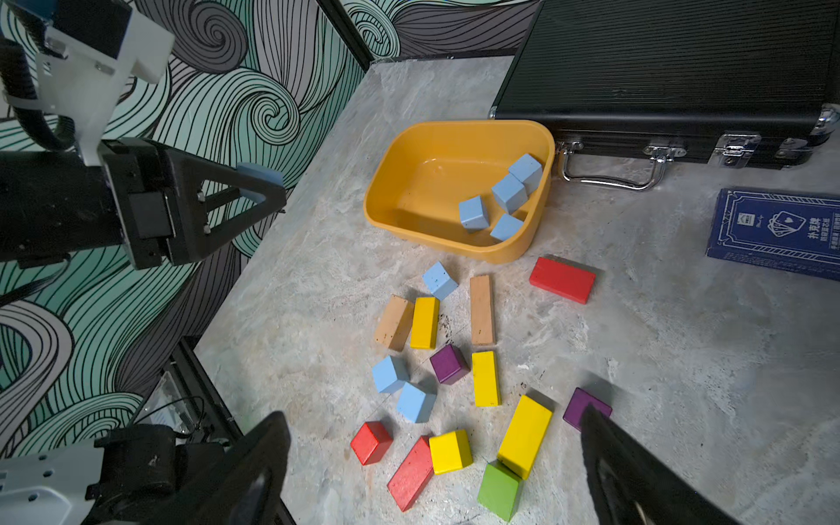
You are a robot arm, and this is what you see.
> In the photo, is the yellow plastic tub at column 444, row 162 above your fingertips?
Yes.
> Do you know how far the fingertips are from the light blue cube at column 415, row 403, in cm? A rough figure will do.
Roughly 24 centimetres.
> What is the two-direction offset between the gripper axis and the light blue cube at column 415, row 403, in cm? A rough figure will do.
Left by 1 centimetre and down by 18 centimetres.
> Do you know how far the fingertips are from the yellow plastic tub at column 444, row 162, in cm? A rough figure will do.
Roughly 42 centimetres.
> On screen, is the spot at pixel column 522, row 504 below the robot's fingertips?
Yes.
